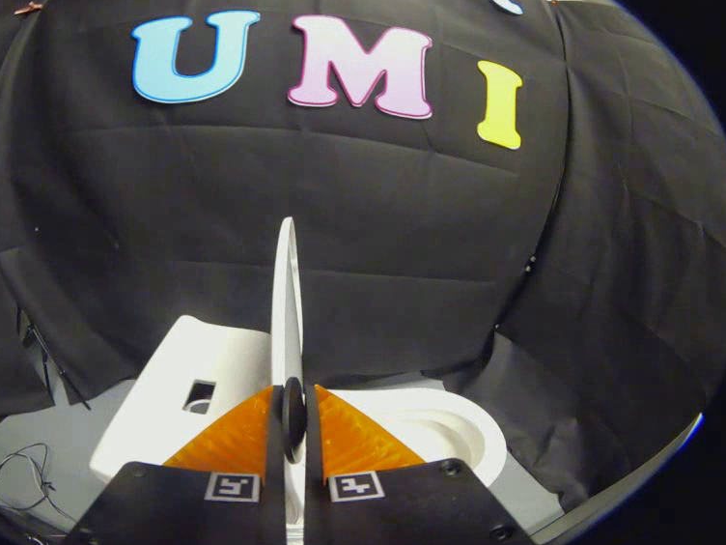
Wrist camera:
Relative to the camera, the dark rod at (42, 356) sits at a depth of 63.8 centimeters.
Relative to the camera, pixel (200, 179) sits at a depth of 66.5 centimeters.
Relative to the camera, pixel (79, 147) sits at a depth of 50.5 centimeters.
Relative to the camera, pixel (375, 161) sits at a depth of 75.2 centimeters.
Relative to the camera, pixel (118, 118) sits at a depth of 51.3 centimeters.
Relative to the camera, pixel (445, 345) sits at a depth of 116.4 centimeters.
